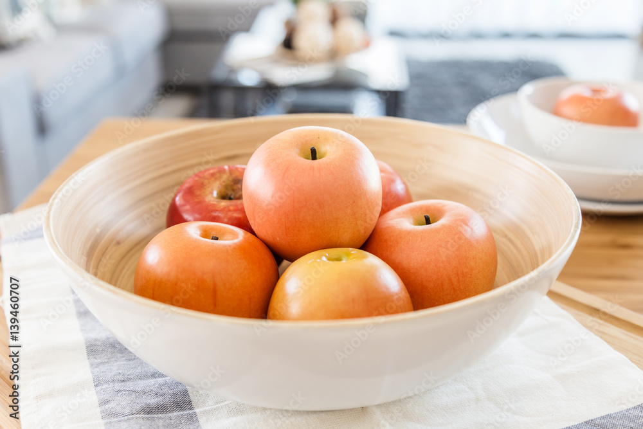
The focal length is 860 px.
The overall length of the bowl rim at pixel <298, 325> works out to 27.4 centimeters.
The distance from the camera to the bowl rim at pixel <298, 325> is 41.9 centimeters.
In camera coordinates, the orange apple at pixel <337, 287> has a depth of 46.6 centimeters.
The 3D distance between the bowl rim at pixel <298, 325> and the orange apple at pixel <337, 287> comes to 5.3 centimeters.
